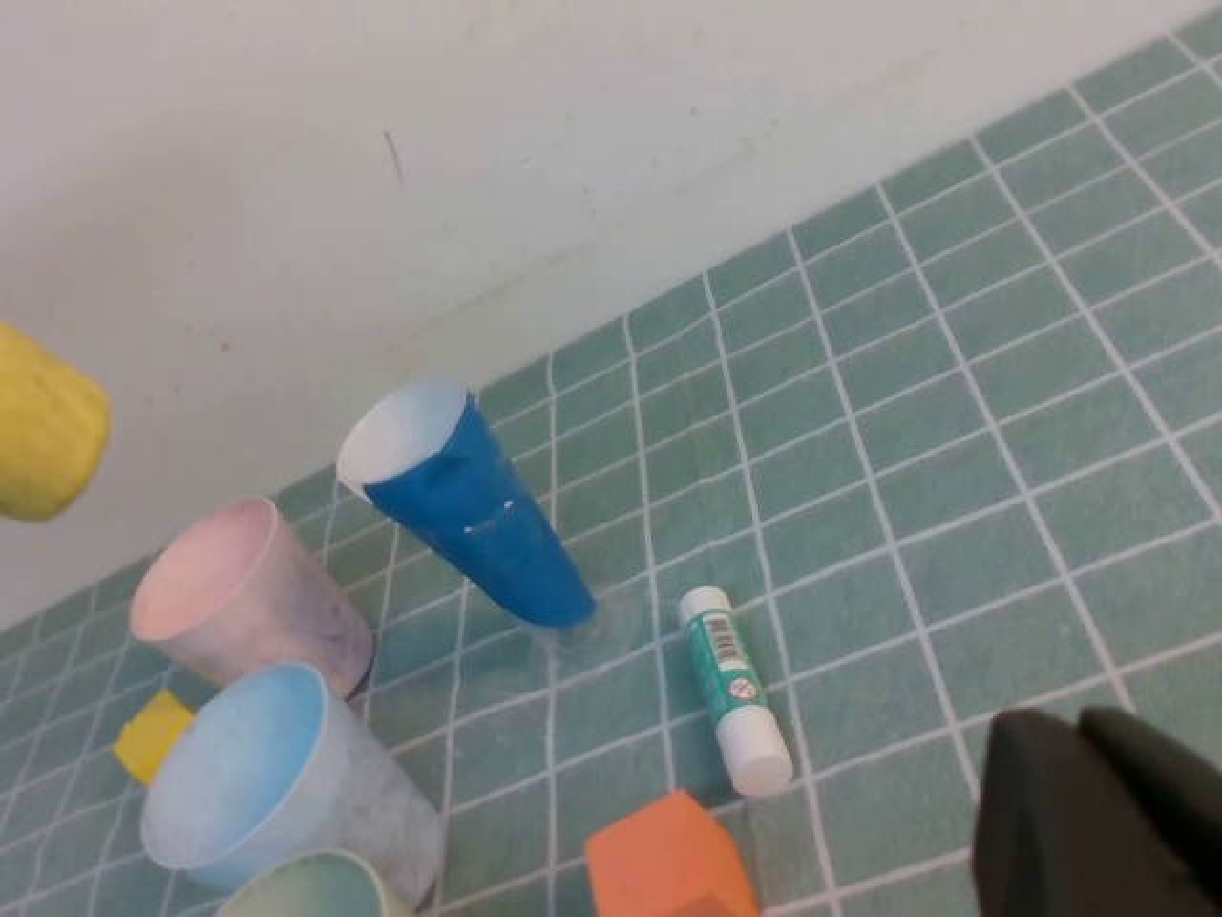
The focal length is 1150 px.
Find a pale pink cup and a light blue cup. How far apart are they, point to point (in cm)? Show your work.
Pale pink cup: pixel (235, 600), depth ≈ 41.6 cm
Light blue cup: pixel (231, 810), depth ≈ 38.7 cm
Offset across the image ≈ 6.7 cm
Depth offset = 41.6 - 38.7 = 2.9 cm
Total distance = √(offset across the image² + depth offset²) = √(6.7² + 2.9²) = 7.3 cm
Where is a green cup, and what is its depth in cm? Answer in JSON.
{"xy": [325, 883], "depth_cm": 32.7}
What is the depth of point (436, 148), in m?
0.495
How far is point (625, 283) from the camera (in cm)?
54.4
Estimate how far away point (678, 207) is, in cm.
52.1
